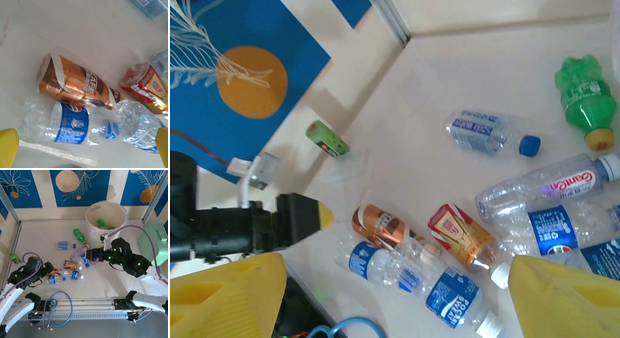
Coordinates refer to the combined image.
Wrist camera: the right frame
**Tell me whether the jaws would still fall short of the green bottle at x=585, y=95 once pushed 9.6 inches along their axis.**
yes

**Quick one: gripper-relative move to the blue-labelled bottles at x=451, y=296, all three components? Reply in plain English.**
Your fingertips get to the blue-labelled bottles at x=451, y=296 if you move the hand 2.7 inches to the right, 8.5 inches down and 6.4 inches forward.

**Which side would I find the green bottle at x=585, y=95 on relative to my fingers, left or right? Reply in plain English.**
To reach the green bottle at x=585, y=95, the hand has to go right.

